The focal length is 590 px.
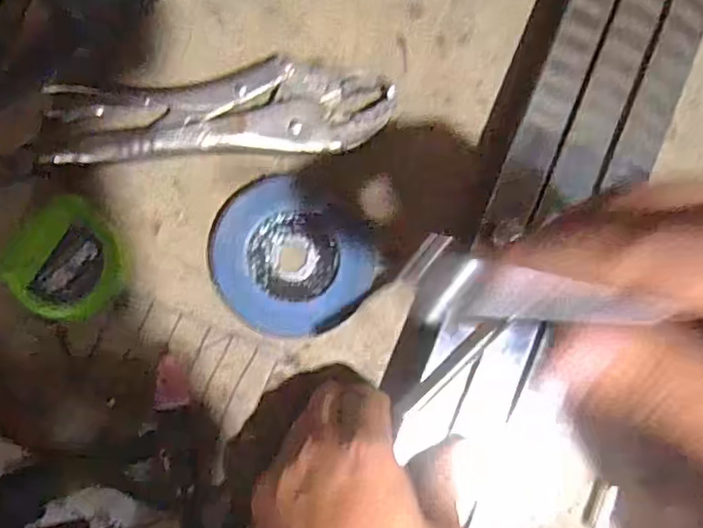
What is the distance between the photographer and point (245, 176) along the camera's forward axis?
0.360 meters

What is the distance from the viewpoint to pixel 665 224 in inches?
6.91

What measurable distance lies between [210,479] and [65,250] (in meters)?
0.159

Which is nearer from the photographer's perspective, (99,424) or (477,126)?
(99,424)

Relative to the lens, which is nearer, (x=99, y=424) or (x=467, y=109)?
(x=99, y=424)

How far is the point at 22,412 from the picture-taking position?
13.50 inches

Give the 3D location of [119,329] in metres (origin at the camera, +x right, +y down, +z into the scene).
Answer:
(-0.143, 0.040, 0.352)

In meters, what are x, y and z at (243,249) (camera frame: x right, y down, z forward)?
(-0.067, -0.009, 0.354)

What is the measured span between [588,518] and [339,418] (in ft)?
0.575

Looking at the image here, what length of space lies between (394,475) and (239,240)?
0.161m

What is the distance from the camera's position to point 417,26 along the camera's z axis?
14.94 inches

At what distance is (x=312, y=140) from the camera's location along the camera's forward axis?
0.357 meters

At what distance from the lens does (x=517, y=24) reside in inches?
15.13

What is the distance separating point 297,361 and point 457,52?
0.718 ft

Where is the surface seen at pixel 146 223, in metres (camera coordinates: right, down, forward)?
(-0.127, -0.025, 0.353)

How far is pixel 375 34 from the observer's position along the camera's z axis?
0.376m

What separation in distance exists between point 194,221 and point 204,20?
127mm

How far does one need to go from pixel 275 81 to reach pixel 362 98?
0.054 m

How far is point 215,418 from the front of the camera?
0.354 metres

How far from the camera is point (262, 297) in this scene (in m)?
0.356
